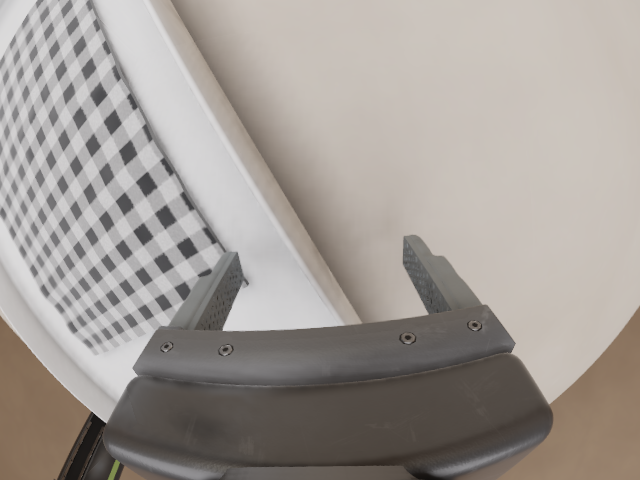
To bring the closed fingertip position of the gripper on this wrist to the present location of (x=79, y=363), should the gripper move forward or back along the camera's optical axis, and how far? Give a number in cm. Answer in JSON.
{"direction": "forward", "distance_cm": 8.8}

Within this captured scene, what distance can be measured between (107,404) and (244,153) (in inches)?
16.65

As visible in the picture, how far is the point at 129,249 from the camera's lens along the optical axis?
0.18 meters

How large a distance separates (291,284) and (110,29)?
9.75 inches

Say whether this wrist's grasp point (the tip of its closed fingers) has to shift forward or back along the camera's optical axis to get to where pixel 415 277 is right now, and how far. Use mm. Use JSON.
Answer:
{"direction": "back", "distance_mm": 25}

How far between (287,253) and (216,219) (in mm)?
55

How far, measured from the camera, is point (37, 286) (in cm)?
19.0

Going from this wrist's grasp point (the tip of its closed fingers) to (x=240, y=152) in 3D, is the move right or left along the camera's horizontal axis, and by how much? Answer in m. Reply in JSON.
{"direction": "left", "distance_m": 0.039}

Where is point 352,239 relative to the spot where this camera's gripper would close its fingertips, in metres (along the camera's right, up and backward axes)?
(0.022, 0.011, -0.026)

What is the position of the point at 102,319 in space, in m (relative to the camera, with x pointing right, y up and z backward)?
(-0.227, -0.083, -0.210)

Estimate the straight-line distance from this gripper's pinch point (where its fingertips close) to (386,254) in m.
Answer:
0.06

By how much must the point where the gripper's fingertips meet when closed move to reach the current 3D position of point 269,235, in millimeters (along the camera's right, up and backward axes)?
(-35, 14, -19)

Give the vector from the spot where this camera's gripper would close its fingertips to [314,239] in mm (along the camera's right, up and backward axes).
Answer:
(-5, 11, -25)

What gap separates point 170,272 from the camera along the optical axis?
0.19 metres

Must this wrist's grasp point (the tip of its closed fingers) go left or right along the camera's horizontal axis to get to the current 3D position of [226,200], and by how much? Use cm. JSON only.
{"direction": "left", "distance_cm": 6.3}

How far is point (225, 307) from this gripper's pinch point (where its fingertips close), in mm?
64

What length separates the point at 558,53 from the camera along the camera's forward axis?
126 millimetres

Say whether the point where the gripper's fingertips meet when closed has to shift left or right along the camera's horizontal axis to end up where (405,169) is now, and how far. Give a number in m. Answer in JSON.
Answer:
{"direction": "right", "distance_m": 0.056}

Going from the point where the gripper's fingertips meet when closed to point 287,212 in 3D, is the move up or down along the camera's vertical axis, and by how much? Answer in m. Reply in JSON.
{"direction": "up", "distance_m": 0.027}

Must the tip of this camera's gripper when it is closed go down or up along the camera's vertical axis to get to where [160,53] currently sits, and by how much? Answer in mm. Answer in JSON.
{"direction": "up", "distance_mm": 135}
